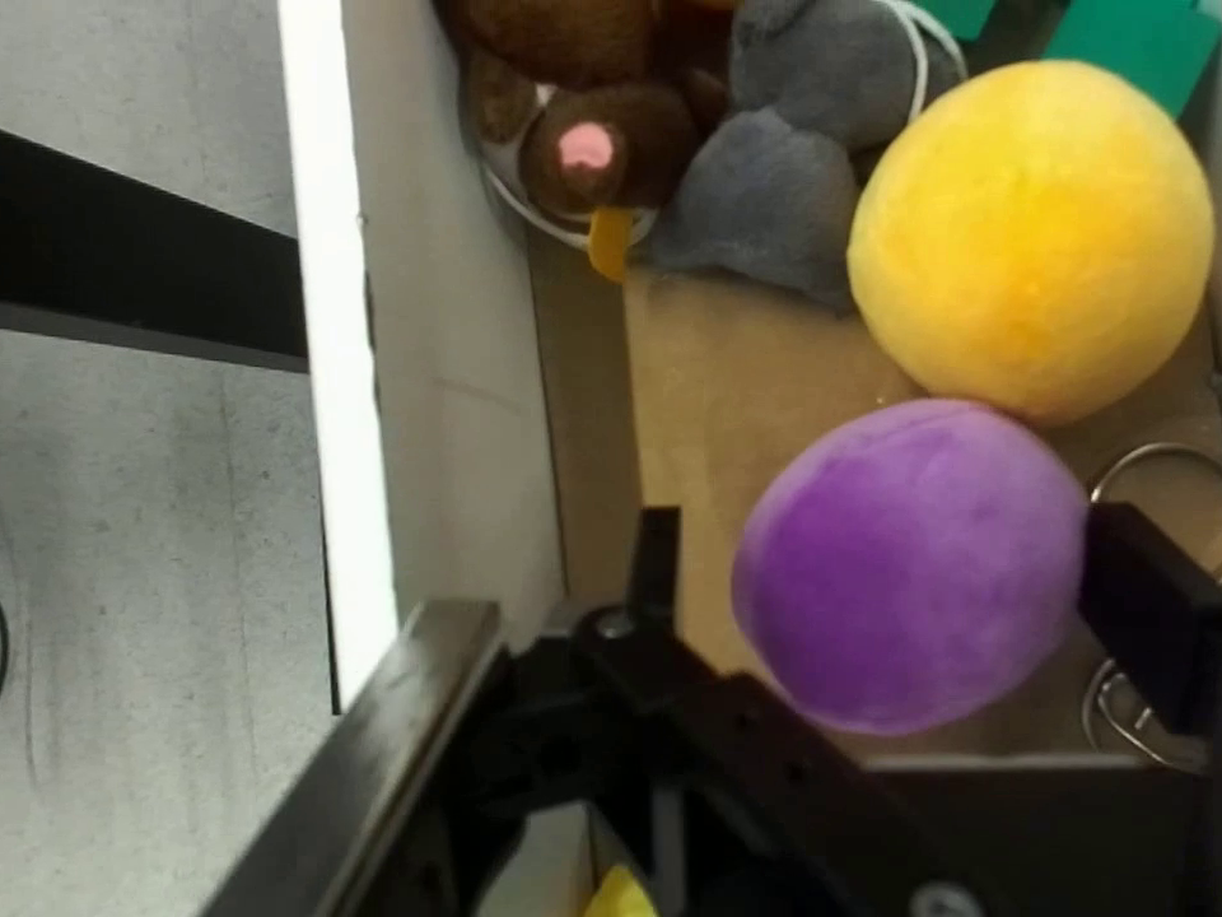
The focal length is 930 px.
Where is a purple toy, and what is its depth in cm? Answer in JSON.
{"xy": [914, 575], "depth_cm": 15.0}
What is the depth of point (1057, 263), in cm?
15.4
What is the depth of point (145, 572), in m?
0.758
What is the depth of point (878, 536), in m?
0.151
